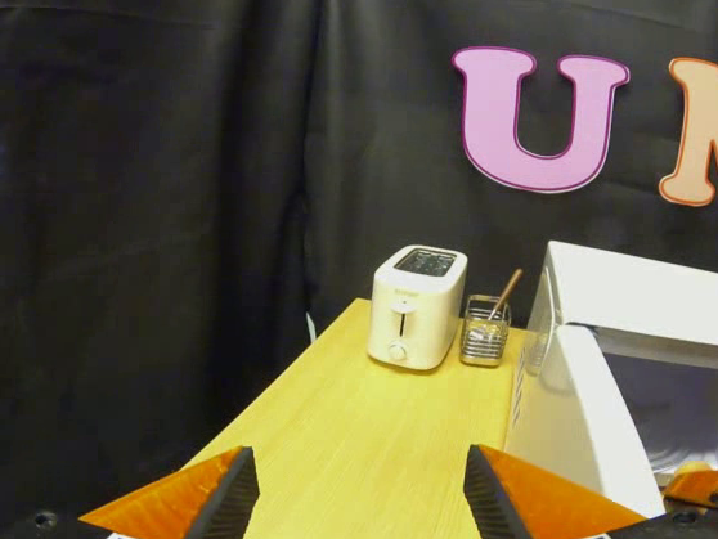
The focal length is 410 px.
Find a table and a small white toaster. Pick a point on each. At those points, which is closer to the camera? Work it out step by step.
Table: pixel (366, 522), depth ≈ 33.8 cm
Small white toaster: pixel (417, 305), depth ≈ 56.4 cm
Compare the depths: 33.8 < 56.4
Closer to the camera: table
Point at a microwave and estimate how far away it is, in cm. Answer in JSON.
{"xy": [700, 341], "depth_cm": 26.7}
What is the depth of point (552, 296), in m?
0.389
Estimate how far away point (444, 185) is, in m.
0.780
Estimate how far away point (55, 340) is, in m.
0.378
